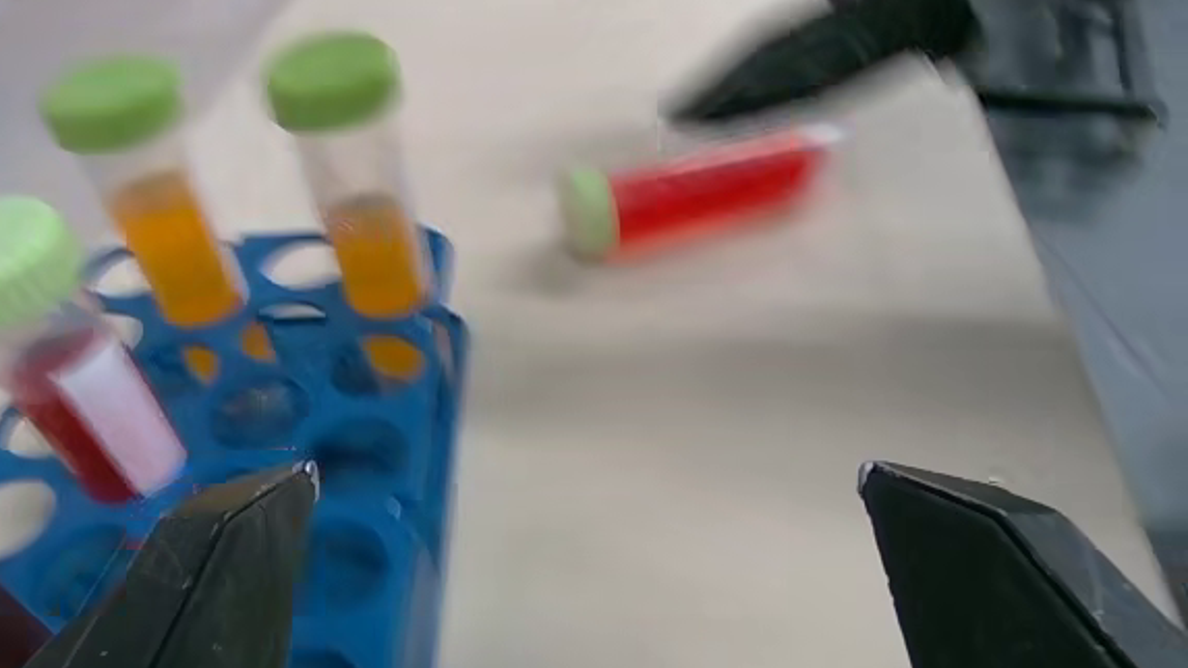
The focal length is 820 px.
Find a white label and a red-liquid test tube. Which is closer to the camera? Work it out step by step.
White label: pixel (102, 386), depth ≈ 19.1 cm
Red-liquid test tube: pixel (629, 212), depth ≈ 31.8 cm
Comparison: 19.1 < 31.8
Answer: white label
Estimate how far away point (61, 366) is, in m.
0.181
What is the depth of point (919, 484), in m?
0.088
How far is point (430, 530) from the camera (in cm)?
23.1
